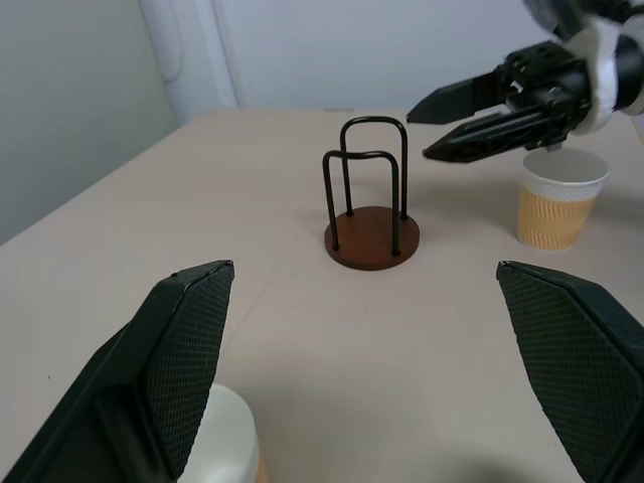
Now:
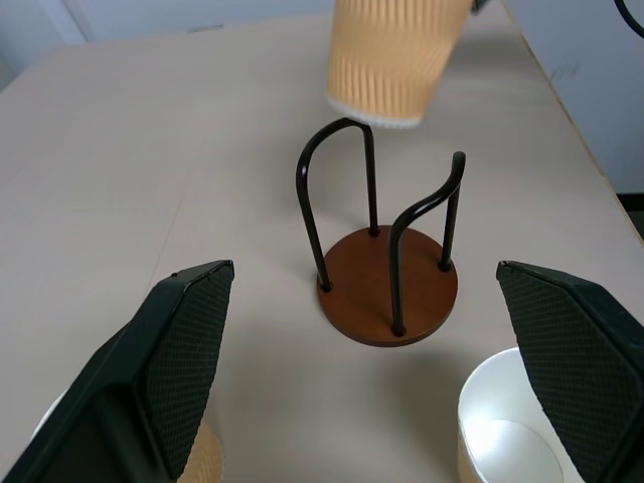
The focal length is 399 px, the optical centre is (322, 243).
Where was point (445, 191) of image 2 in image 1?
moved
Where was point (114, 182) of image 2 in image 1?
[233, 227]
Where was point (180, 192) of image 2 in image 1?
[286, 248]
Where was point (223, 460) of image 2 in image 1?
out of view
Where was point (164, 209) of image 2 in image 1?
[269, 260]
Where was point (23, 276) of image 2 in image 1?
[143, 289]
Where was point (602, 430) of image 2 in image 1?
on the gripper
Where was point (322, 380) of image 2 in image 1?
[379, 461]
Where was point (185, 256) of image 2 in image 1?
[278, 305]
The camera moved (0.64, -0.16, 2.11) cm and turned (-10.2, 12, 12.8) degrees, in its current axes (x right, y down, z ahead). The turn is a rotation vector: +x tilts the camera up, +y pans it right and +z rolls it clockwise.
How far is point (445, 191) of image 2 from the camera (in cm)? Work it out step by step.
Match in image 1: it moved, so can't triangulate
Estimated depth ≈ 19.1 cm
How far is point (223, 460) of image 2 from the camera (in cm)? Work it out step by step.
Match in image 1: out of view, so can't triangulate
Estimated depth ≈ 23.6 cm
